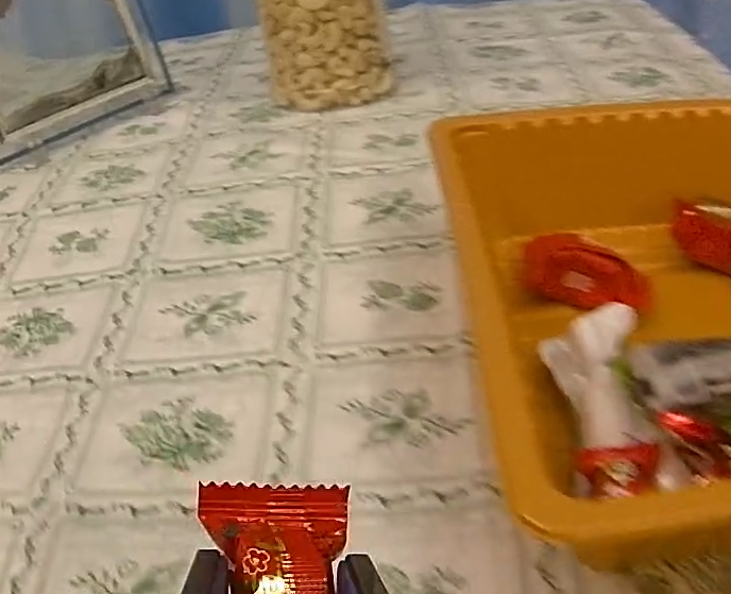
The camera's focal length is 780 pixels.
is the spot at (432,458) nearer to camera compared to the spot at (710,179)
yes
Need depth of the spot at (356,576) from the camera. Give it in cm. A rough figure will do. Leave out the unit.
11
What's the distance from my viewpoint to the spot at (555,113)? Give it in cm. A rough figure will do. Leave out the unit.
41
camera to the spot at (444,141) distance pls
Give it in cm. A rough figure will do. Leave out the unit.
40
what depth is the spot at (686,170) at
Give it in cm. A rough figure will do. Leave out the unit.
42
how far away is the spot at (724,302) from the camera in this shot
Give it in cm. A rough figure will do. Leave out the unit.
37
